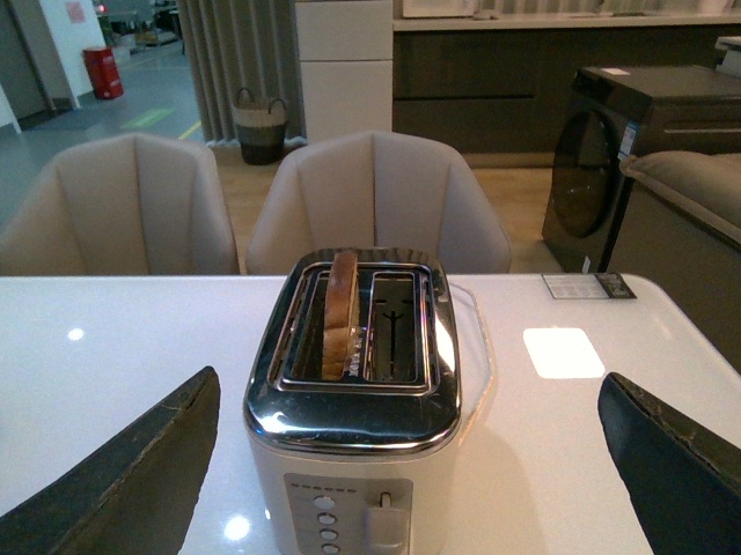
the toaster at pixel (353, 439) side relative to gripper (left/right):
left
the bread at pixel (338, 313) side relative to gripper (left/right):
left
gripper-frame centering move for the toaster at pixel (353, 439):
left 1.9 cm, down 15.5 cm
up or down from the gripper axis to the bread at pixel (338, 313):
down
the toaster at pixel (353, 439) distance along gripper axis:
12.0 cm
